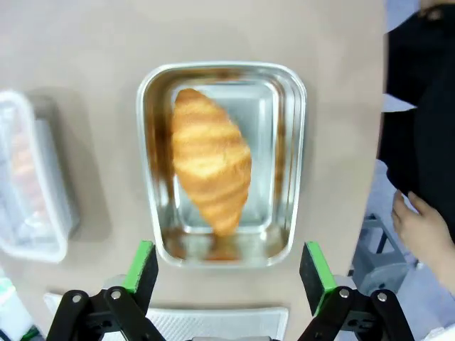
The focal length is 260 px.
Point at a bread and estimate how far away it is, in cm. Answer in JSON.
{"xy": [210, 150], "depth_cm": 20.6}
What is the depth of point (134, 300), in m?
0.09
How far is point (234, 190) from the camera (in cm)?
22.4
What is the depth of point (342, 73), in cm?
22.7
